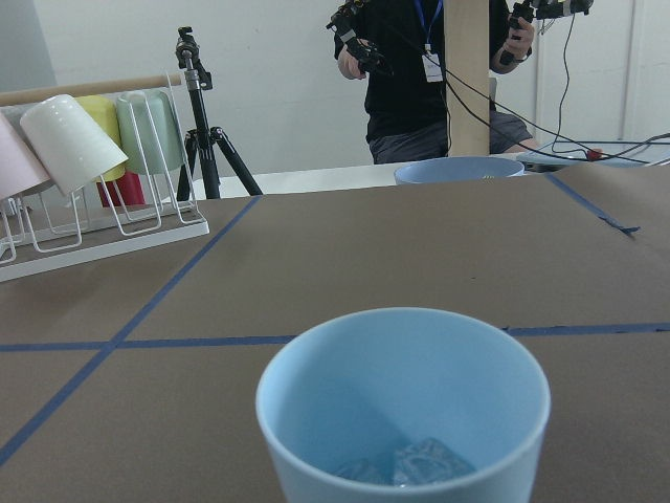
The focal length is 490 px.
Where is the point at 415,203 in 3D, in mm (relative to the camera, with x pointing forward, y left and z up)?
(587, -96, 61)

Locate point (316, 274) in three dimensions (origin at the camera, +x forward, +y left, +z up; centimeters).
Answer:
(42.1, 1.6, -1.7)

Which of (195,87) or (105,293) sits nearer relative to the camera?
(105,293)

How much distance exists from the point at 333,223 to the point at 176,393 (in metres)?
0.305

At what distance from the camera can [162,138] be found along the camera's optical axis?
553 mm

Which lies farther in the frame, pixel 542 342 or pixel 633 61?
pixel 633 61

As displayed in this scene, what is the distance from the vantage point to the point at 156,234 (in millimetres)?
536

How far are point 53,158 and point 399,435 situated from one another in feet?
1.476

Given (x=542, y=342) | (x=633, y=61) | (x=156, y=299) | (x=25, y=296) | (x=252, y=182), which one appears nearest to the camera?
(x=542, y=342)

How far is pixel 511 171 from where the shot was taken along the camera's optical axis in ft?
2.519

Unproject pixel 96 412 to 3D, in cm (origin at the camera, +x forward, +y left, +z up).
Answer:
(27.3, 13.4, -8.9)

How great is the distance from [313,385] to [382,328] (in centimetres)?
3.1

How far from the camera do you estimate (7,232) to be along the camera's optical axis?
19.45 inches

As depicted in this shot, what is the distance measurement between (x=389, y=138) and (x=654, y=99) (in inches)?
61.08

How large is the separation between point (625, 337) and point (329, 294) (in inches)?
7.91

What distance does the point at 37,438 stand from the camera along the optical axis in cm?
25.6

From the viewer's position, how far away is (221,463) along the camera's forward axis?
227 millimetres

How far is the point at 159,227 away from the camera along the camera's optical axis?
58.3 cm

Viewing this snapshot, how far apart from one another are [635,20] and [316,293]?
2.525 meters

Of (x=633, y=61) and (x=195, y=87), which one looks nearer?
(x=195, y=87)

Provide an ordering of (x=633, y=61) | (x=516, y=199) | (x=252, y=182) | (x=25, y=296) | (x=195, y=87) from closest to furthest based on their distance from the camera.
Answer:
1. (x=25, y=296)
2. (x=516, y=199)
3. (x=195, y=87)
4. (x=252, y=182)
5. (x=633, y=61)

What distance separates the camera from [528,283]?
36.4cm

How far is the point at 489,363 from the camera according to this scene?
156 millimetres
